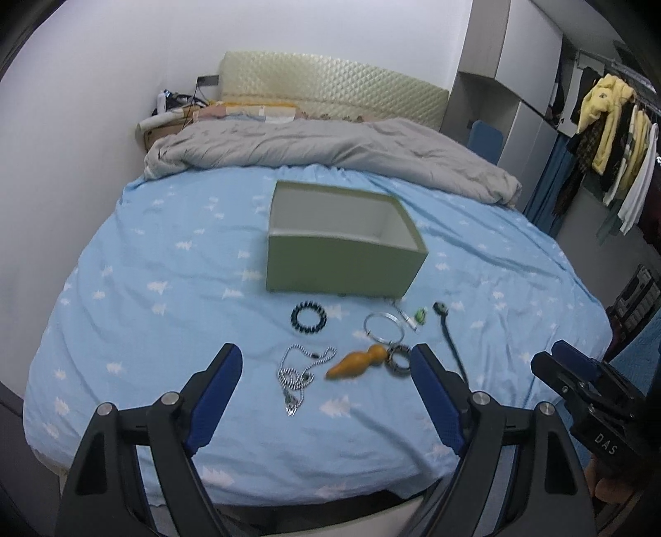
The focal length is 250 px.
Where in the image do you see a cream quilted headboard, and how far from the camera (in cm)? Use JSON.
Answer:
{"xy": [330, 89], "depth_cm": 147.1}

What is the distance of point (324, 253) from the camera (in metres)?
0.360

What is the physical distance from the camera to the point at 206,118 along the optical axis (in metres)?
1.171

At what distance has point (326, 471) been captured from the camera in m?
0.228

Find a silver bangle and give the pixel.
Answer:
(383, 327)

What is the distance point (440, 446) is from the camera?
0.259 meters

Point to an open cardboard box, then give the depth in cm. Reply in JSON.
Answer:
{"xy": [343, 264], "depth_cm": 37.6}

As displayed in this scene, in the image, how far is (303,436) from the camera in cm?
24.9

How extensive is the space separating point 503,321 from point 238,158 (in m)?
0.848

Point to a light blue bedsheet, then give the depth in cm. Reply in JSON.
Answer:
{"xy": [165, 289], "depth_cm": 36.0}

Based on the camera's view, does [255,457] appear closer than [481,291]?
Yes

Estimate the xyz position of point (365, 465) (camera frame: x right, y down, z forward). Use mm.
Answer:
(48, 221, 239)

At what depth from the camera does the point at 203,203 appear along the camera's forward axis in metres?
0.563

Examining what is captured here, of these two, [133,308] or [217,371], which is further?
[133,308]

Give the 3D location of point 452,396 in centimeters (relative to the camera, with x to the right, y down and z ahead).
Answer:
(4.4, 4.1, 7.3)

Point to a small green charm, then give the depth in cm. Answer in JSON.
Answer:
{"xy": [421, 315], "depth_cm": 40.6}

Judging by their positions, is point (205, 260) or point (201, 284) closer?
point (201, 284)

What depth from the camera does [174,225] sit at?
483 mm

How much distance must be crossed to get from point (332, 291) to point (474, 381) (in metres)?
0.274

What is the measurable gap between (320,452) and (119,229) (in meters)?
0.601

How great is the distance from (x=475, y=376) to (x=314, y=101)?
1888mm

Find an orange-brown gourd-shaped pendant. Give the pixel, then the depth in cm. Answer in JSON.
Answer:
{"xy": [357, 362], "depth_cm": 30.9}

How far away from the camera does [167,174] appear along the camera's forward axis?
0.647m
